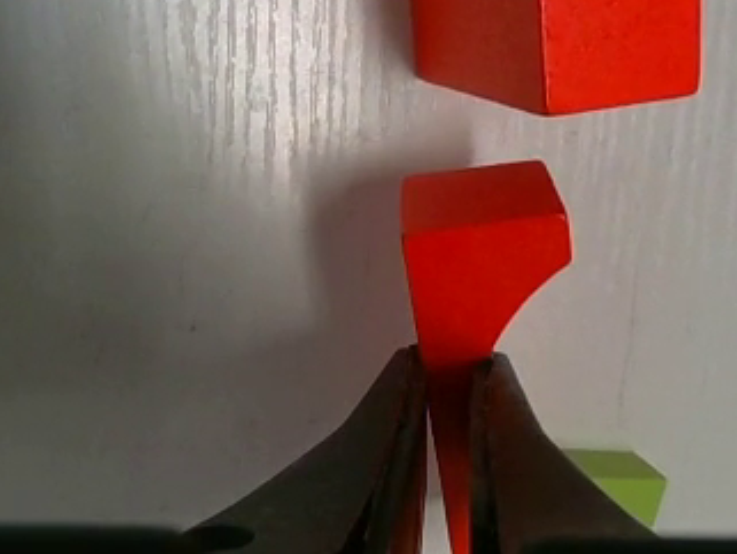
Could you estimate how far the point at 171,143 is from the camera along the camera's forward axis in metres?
0.151

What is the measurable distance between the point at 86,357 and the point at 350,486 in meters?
0.081

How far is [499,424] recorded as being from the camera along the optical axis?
10.9cm

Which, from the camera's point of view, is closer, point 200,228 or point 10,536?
point 10,536

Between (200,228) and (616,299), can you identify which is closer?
(200,228)

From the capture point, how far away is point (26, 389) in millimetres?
156

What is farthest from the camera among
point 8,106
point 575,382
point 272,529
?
point 575,382

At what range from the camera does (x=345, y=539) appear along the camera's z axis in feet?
0.249

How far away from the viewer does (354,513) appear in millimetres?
84

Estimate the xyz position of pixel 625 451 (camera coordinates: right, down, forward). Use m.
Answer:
(0.058, 0.040, 0.198)

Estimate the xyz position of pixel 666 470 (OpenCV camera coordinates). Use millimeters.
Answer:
(70, 45, 203)

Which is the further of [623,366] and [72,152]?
[623,366]

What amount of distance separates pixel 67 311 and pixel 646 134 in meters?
0.112

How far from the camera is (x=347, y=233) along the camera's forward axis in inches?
6.47

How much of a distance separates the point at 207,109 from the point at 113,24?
19mm

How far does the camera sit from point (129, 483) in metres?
0.166

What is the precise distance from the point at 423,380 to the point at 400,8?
6.5 cm

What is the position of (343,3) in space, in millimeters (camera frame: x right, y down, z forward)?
(-4, -46, 152)

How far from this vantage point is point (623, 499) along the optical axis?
0.185 meters

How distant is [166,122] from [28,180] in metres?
0.023

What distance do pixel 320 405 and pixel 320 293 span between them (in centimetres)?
2.2

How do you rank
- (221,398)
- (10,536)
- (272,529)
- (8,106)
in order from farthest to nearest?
(221,398) > (8,106) > (272,529) > (10,536)

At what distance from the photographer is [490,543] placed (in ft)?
0.248
